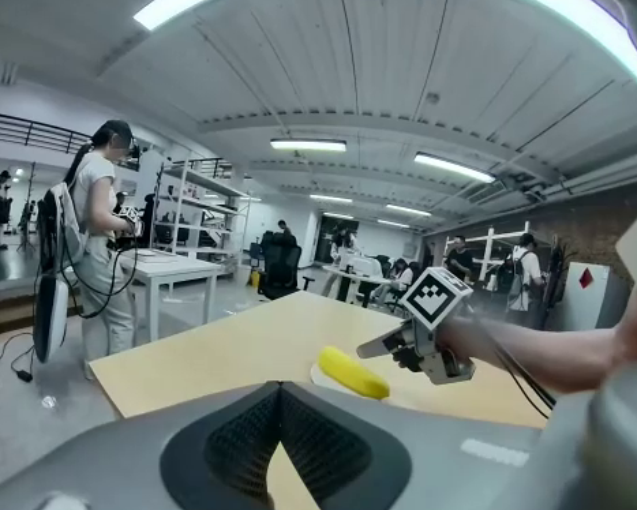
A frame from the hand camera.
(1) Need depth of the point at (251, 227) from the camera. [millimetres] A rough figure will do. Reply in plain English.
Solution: Seen from the camera, the point at (251, 227) lies at a depth of 5406mm.
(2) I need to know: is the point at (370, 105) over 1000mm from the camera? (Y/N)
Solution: Y
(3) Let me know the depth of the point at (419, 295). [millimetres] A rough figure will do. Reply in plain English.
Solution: Judging by eye, the point at (419, 295) is 280mm from the camera.
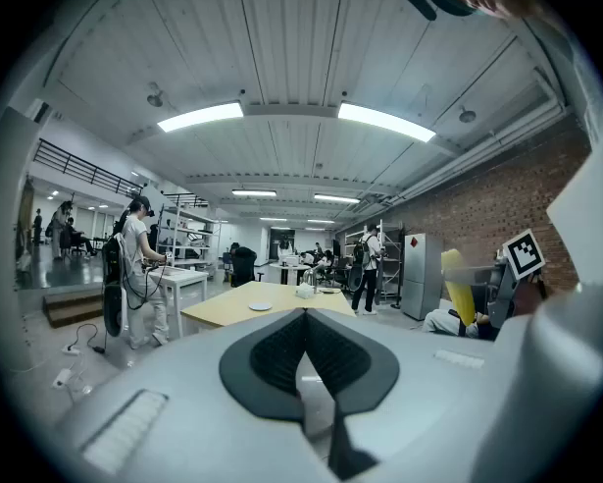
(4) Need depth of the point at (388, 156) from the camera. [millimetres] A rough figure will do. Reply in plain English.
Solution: Seen from the camera, the point at (388, 156) lies at a depth of 2229mm.
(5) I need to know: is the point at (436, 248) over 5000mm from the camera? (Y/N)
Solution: N
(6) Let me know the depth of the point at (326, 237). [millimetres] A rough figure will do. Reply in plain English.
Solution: Judging by eye, the point at (326, 237) is 5764mm from the camera.
